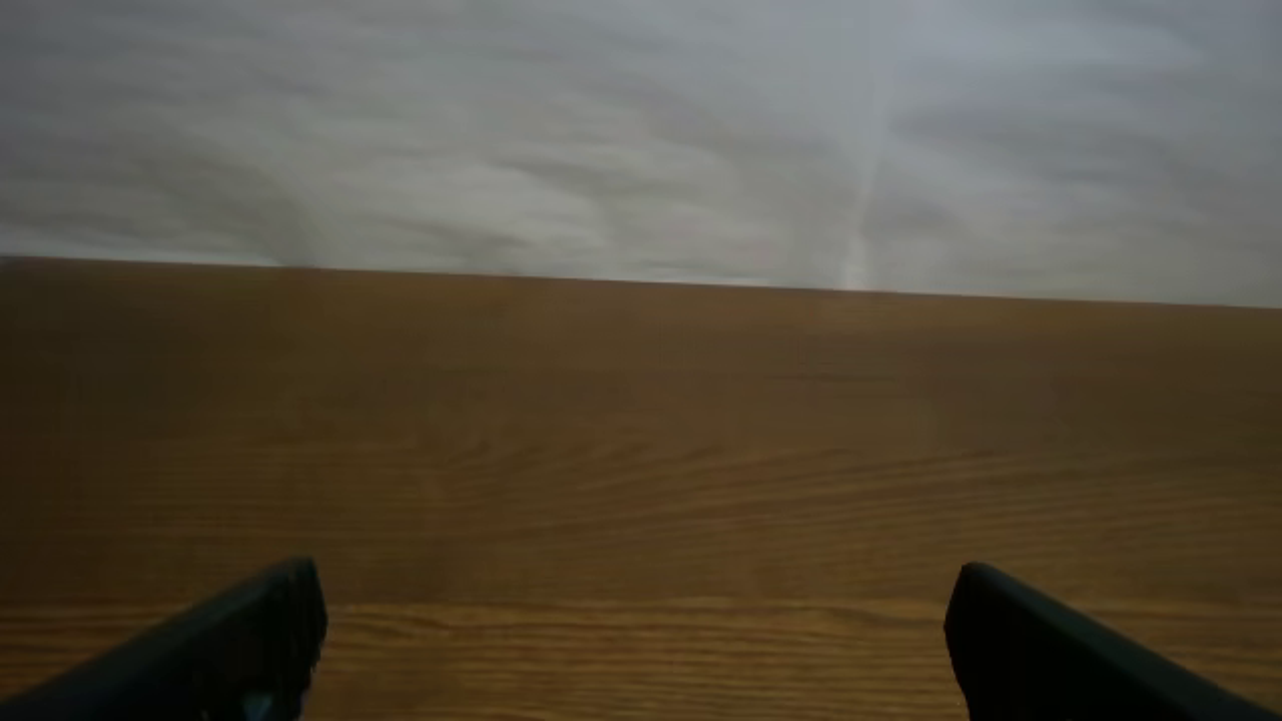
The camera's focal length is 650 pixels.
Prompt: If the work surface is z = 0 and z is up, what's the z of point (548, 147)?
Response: Approx. 0.126m.

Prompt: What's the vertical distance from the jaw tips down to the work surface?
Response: Approx. 0.173m.

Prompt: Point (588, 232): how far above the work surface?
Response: Approx. 0.047m.

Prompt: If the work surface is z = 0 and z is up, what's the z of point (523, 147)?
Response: Approx. 0.125m.

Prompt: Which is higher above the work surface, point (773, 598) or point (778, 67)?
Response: Point (778, 67).

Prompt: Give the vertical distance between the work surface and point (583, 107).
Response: Approx. 0.162m.

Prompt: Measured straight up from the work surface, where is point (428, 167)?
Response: Approx. 0.102m.

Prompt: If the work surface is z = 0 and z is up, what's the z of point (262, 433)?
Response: Approx. 0.000m.

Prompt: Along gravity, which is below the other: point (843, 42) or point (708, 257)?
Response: Point (708, 257).

